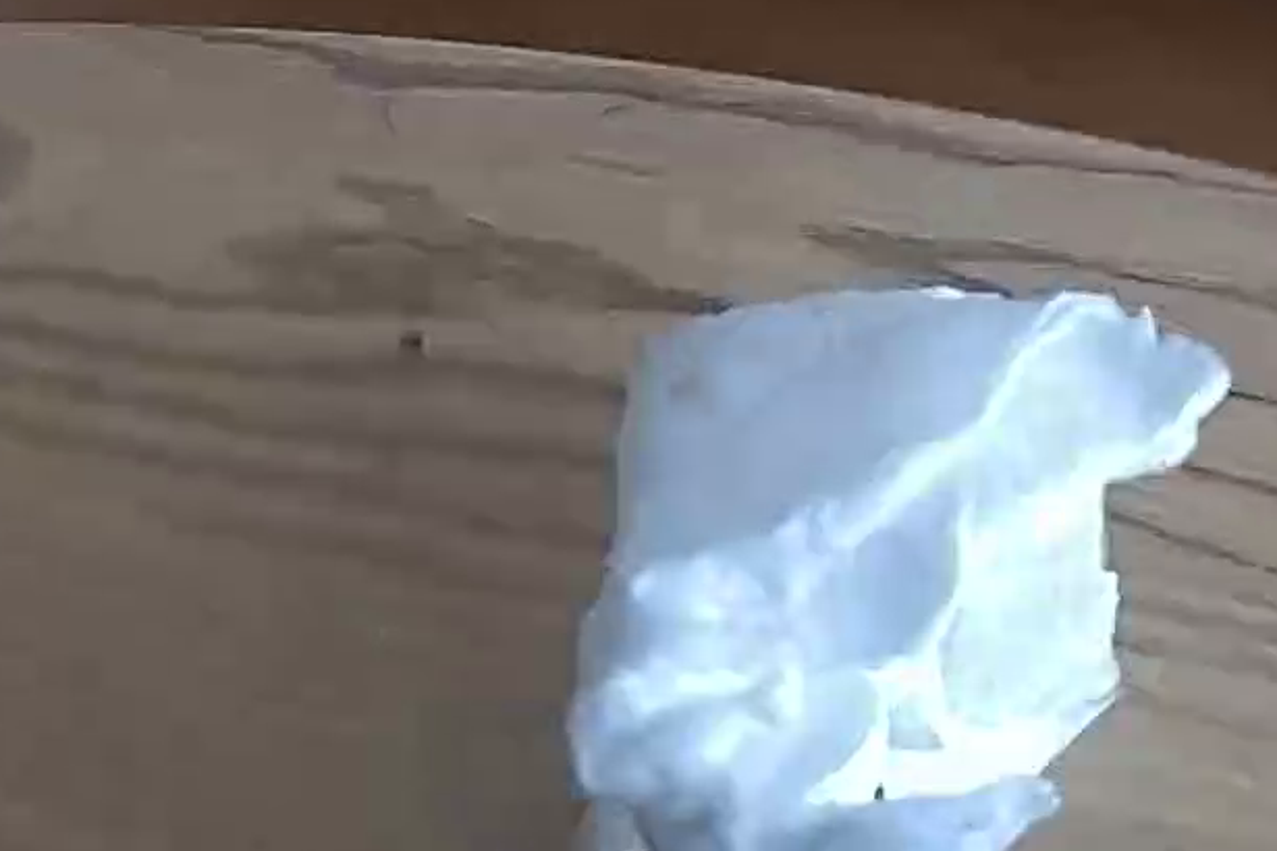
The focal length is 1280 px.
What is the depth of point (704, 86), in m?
0.214
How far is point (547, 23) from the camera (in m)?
0.994
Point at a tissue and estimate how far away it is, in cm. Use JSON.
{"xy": [852, 617], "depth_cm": 8.8}
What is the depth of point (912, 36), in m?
0.976
